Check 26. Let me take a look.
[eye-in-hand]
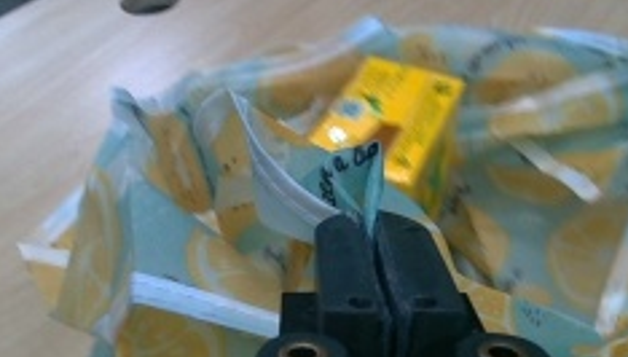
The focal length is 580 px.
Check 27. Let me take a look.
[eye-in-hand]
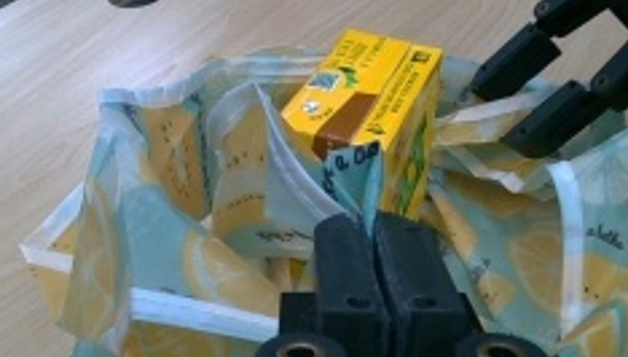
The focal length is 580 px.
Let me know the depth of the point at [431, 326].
7.6 centimeters
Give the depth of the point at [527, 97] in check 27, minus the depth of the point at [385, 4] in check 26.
-19.7 centimeters
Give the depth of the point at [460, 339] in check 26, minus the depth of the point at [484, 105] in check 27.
-21.3 centimeters
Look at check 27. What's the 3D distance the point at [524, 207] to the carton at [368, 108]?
11.7 centimeters
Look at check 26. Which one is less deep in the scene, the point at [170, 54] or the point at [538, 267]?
The point at [538, 267]
